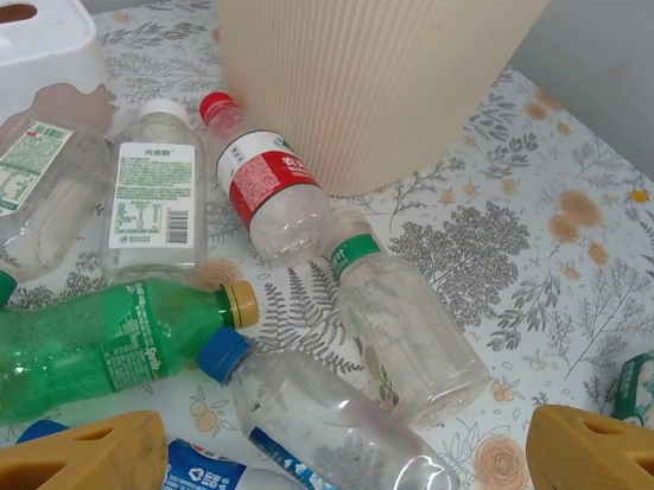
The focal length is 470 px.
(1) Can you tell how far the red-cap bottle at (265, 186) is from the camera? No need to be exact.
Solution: Approximately 32 cm.
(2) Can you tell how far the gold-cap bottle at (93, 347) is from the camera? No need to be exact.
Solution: Approximately 25 cm.
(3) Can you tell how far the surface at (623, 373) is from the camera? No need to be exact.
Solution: Approximately 35 cm.
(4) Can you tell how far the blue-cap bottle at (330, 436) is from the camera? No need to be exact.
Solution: Approximately 25 cm.
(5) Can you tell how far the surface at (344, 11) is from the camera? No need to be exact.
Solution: Approximately 28 cm.
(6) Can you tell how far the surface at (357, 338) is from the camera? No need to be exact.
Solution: Approximately 31 cm.
